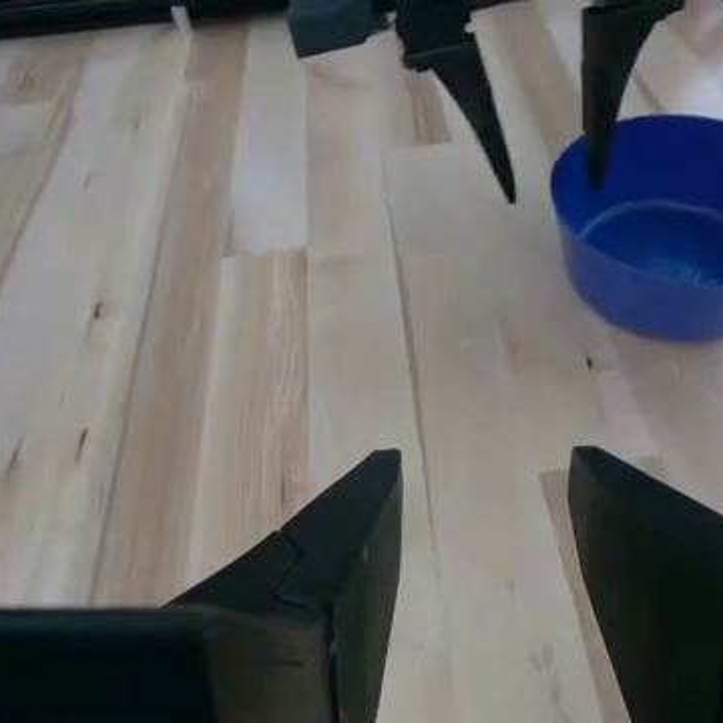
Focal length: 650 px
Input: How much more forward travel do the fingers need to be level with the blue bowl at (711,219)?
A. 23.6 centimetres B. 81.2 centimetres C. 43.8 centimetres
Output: A.
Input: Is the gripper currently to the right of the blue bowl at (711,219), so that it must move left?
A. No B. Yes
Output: A.
